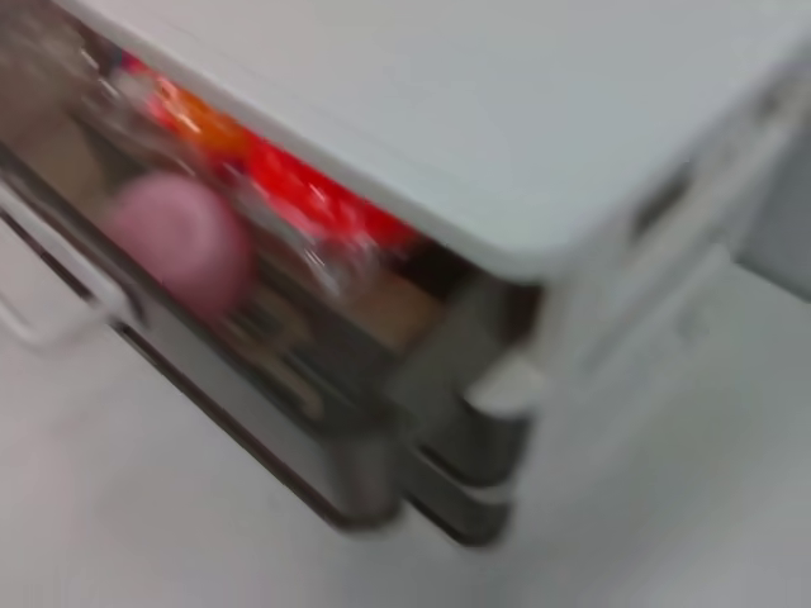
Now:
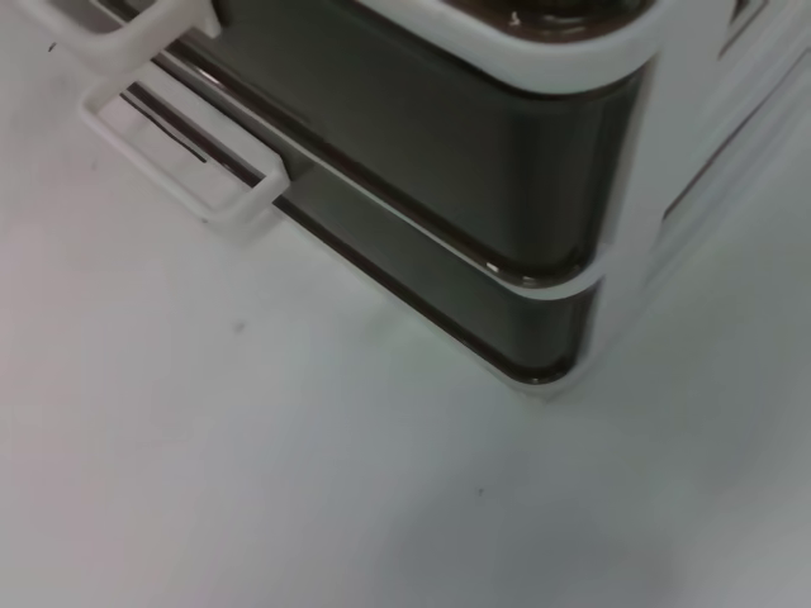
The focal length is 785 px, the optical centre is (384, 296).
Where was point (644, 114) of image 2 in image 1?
[542, 422]
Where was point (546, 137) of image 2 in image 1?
[495, 432]
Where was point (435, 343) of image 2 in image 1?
[414, 529]
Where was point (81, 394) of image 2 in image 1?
[159, 555]
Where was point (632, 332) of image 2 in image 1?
[547, 528]
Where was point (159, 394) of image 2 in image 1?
[216, 557]
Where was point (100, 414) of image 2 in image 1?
[173, 571]
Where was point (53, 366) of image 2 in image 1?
[139, 533]
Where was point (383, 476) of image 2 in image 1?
out of view
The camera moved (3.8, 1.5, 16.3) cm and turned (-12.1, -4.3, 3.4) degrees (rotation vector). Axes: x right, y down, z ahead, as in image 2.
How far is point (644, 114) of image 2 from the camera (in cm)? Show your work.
Match in image 1: (542, 422)
Lens distortion: small
With the camera's turn undone = (542, 422) rotated by (12.1, 4.3, -3.4) degrees = (605, 244)
Parallax in y = 244 - 114 = 130 px
Pixels from centre = 244 - 296 = -52 px
Depth = (focal length * move down - pixels from centre * move ahead) / parallax = (785 * 1.5 - (-52) * 16.3) / 130 = (1177.5 - (-847.6)) / 130 = 2025.1 / 130 = 15.6 cm
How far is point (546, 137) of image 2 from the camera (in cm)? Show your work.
Match in image 1: (495, 432)
Lens distortion: small
With the camera's turn undone = (495, 432) rotated by (12.1, 4.3, -3.4) degrees = (557, 257)
Parallax in y = 257 - 137 = 120 px
Pixels from centre = 257 - 296 = -39 px
Depth = (focal length * move down - pixels from centre * move ahead) / parallax = (785 * 1.5 - (-39) * 16.3) / 120 = (1177.5 - (-635.7)) / 120 = 1813.2 / 120 = 15.1 cm
